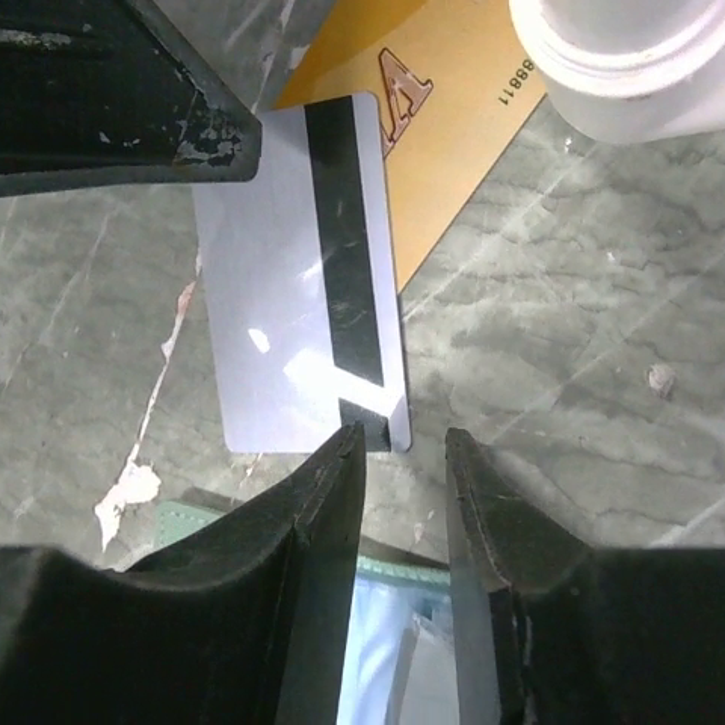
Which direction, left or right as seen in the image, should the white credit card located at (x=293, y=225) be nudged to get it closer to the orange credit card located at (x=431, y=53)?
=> right
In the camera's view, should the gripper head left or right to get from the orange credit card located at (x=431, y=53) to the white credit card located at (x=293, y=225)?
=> left
